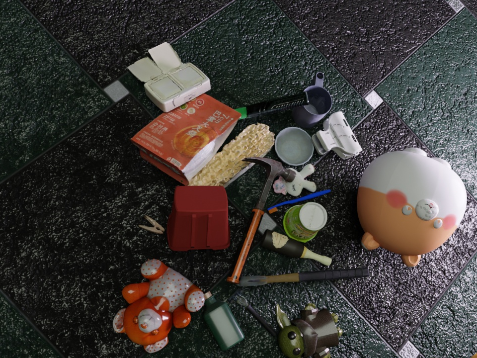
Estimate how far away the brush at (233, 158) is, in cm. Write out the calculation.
Edge pixels: (195, 185), (268, 125)
Real span across the line of sight: about 23.7 cm
Span in the image = sqrt((268 - 195)^2 + (185 - 125)^2) = 94 px
Focal length: about 460 px
Depth = focal length * real span / span in the image = 460 * 23.7 / 94 = 116.0 cm
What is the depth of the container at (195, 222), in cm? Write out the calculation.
Edge pixels: (198, 186), (198, 249)
Real span across the line of sight: about 14.8 cm
Span in the image = 249 - 186 = 63 px
Depth = focal length * real span / span in the image = 460 * 14.8 / 63 = 108.1 cm
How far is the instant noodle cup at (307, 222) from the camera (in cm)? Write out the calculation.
Edge pixels: (282, 220), (327, 220)
Real span across the line of sight: about 11.1 cm
Span in the image = 327 - 282 = 45 px
Depth = focal length * real span / span in the image = 460 * 11.1 / 45 = 113.5 cm
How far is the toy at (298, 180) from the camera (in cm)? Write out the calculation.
Edge pixels: (274, 191), (314, 182)
Real span across the line of sight: about 10.7 cm
Span in the image = sqrt((314 - 274)^2 + (191 - 182)^2) = 41 px
Depth = focal length * real span / span in the image = 460 * 10.7 / 41 = 120.0 cm
